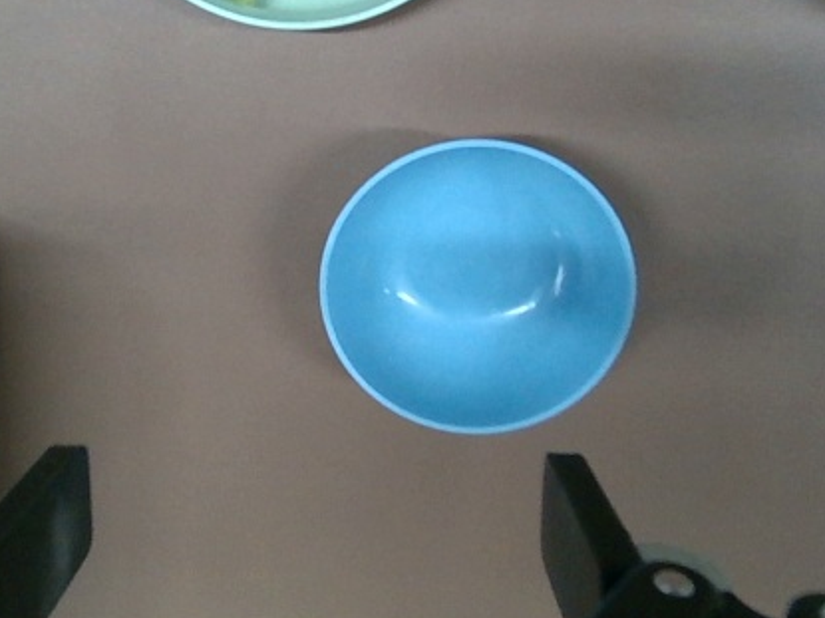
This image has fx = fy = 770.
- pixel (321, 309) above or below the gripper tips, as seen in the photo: above
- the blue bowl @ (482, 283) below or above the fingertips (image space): above
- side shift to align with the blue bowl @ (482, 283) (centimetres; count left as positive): -7
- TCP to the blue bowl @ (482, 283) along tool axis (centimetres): 22
